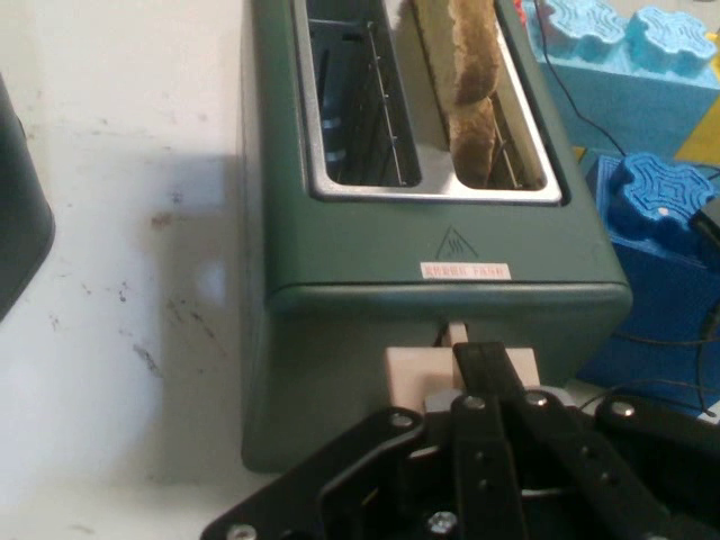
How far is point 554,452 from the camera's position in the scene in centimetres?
11.7

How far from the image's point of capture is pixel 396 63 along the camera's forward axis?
284mm

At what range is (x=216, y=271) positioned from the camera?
398mm

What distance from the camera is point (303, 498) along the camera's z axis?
111 mm

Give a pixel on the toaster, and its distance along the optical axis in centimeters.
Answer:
[440, 224], 23.5 centimeters

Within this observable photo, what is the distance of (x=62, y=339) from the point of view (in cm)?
35.6

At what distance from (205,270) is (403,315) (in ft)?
0.672

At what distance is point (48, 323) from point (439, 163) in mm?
230

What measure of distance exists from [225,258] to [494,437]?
0.996 ft

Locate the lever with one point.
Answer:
(407, 378)

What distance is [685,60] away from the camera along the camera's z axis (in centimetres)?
110.8

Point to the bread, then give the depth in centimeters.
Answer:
(461, 69), 23.4 centimeters

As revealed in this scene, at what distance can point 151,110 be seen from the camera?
0.463m

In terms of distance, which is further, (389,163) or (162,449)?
(162,449)

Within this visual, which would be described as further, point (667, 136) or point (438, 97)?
point (667, 136)

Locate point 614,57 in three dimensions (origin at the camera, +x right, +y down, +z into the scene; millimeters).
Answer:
(412, -344, 1116)

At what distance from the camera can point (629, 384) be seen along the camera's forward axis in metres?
1.072

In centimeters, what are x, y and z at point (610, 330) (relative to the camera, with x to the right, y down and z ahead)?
(9.1, 2.2, 25.1)

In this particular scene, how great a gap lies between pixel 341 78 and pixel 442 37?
0.393 feet

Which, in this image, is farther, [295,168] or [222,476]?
[222,476]
